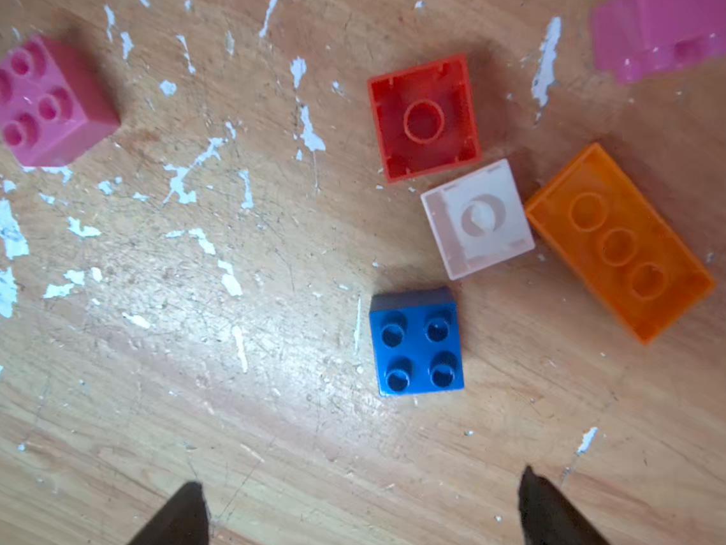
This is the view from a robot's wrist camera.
Operator: vertical offset, wrist-cam image, gripper line to the white brick at column 477, row 219
Use cm.
Robot: Up 3.1 centimetres
Operator: tcp to the orange brick at column 618, row 241 along the approach axis, how far
Use cm.
Robot: Approx. 7.7 centimetres
Operator: How far ahead of your fingertips is the white brick at column 477, row 219, counting only the way the gripper faces (cm)?
Robot: Approx. 8.2 centimetres
Operator: I need to point straight at the red brick at column 424, row 115. How much left/right, how much up/down (cm)?
Robot: Right 1.9 centimetres; up 6.3 centimetres
Operator: Give the straight-line distance between the blue brick at column 416, row 342 and the tool tip. Use cm.
Robot: Approx. 6.8 centimetres
Operator: How far forward must the end effector still travel before its fingertips draw even with the red brick at column 424, row 115 (cm)?
Robot: Approx. 8.6 centimetres
